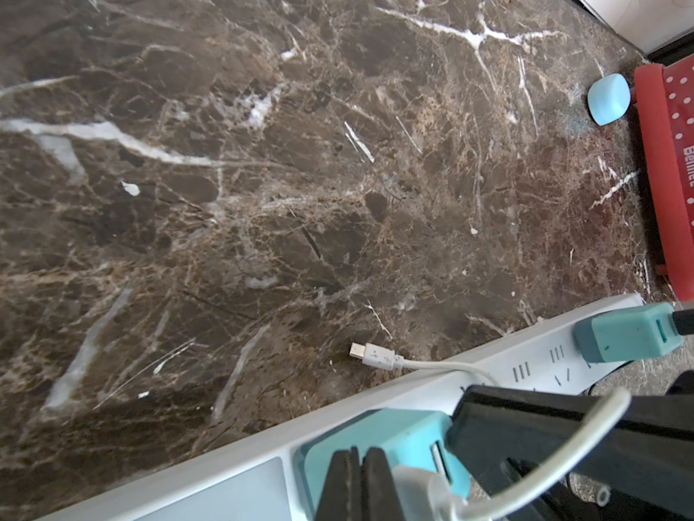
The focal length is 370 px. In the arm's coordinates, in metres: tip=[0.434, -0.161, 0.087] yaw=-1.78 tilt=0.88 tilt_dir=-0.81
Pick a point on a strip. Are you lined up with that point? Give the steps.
Strip: at (174, 517)
Where the gripper would land, going straight down: (266, 426)
Gap right in the image ≈ -0.033 m
Gap up in the image ≈ -0.017 m
Image right, in the arm's axes = (cos(yaw), sin(yaw)) = (cos(-1.78), sin(-1.78)) = (-0.208, -0.978)
Image up, in the arm's axes = (-sin(yaw), cos(yaw)) = (0.978, -0.208)
Move = gap right × image right + gap up × image up = -0.033 × (-0.208, -0.978) + (-0.017) × (0.978, -0.208) = (-0.010, 0.036) m
Goal = tip + move = (0.434, -0.161) + (-0.010, 0.036) = (0.424, -0.125) m
Distance to move = √((-0.010)² + 0.036²) = 0.037 m
Lined up (within 0.02 m)? 0.037 ≥ 0.02, so no
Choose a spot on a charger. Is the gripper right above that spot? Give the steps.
Charger: at (404, 430)
Where the gripper would land, going straight down: (266, 426)
Gap right in the image ≈ 0.025 m
Gap up in the image ≈ 0.004 m
Image right, in the arm's axes = (cos(yaw), sin(yaw)) = (cos(-1.78), sin(-1.78)) = (-0.208, -0.978)
Image up, in the arm's axes = (-sin(yaw), cos(yaw)) = (0.978, -0.208)
Move = gap right × image right + gap up × image up = 0.025 × (-0.208, -0.978) + 0.004 × (0.978, -0.208) = (-0.001, -0.025) m
Goal = tip + move = (0.434, -0.161) + (-0.001, -0.025) = (0.433, -0.186) m
Distance to move = √((-0.001)² + (-0.025)²) = 0.025 m
Lined up (within 0.02 m)? 0.025 ≥ 0.02, so no
